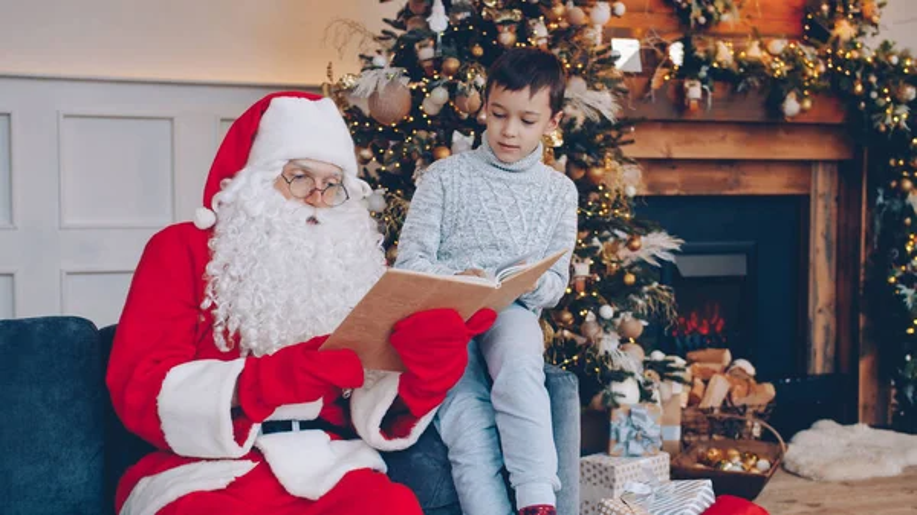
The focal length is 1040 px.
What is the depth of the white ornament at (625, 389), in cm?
363.7
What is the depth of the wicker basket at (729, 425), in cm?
407.0
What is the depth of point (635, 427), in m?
3.58
